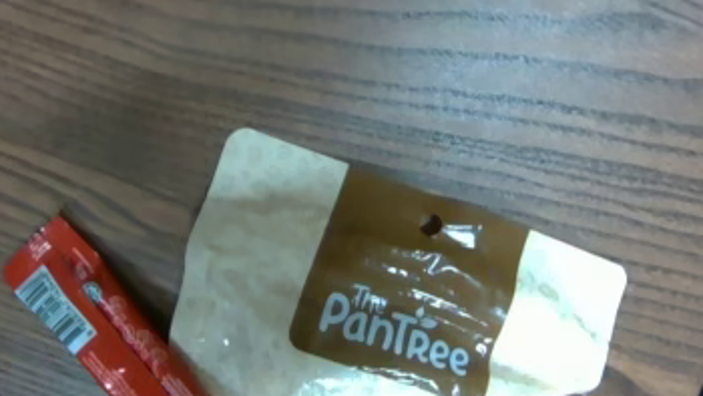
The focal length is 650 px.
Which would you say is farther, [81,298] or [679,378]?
[679,378]

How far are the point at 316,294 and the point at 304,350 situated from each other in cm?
1.9

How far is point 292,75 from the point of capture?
227 millimetres

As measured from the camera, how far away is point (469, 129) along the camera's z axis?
234 mm

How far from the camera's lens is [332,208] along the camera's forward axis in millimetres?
227

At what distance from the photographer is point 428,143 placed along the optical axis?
23.4 centimetres

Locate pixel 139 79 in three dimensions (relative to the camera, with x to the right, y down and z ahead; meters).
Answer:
(-0.074, -0.042, 0.225)

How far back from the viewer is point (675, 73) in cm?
23.3

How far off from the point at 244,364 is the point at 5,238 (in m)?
0.10

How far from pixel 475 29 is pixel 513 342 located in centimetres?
11.0

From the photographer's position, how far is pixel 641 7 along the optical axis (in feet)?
0.75

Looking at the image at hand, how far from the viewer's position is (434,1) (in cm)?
22.5

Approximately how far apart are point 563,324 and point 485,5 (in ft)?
0.38

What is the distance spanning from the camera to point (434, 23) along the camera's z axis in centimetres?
22.6

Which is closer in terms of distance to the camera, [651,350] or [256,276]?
[256,276]

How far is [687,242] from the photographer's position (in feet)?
0.81

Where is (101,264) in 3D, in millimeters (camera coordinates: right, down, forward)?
(-90, 24, 232)

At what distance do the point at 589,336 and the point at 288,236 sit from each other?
114 mm

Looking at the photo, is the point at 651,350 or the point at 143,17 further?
the point at 651,350

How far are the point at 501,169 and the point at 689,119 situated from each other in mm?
71

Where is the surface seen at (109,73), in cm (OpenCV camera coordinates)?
(-8.5, -4.4, 22.4)
